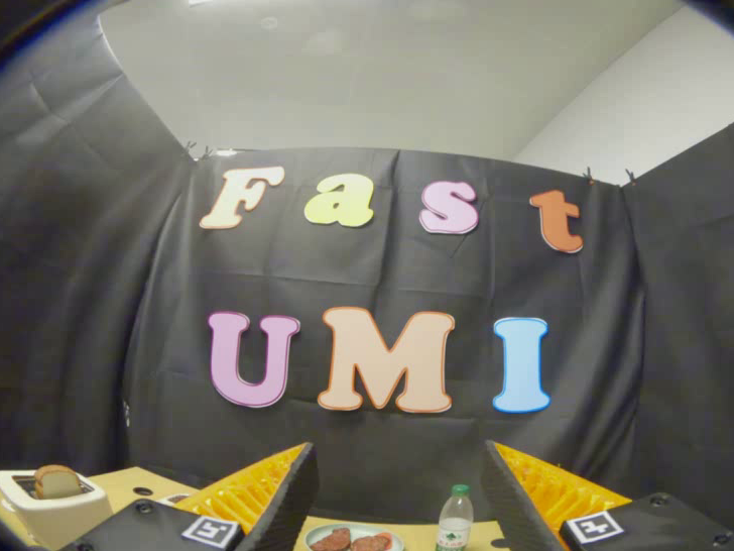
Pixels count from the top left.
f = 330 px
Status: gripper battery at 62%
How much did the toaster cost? The photo can't show its price.
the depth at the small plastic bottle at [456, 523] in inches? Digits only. 15.6
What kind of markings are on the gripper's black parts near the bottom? Black-and-white square markers
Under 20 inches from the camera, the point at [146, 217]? No
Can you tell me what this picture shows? A gripper's two yellow-and-black fingers reach over a table with a toaster, a plate of food and a bottle, in front of black curtains with colorful letters spelling "Fast UMI".
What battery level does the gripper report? 62%
